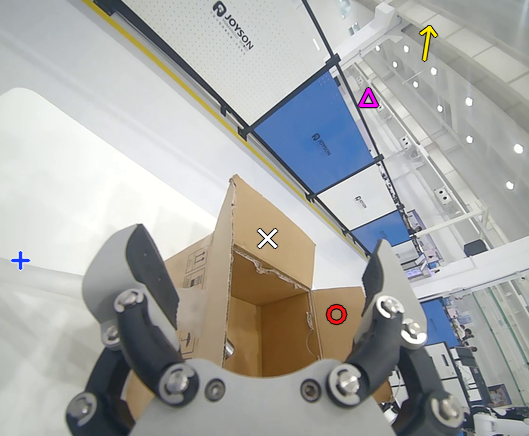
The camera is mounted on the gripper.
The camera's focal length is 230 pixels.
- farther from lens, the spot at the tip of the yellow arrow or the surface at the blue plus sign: the spot at the tip of the yellow arrow
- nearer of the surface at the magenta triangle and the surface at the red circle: the surface at the red circle
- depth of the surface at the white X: 45 centimetres
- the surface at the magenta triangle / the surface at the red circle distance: 846 centimetres
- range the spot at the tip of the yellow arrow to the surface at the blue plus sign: 1074 centimetres
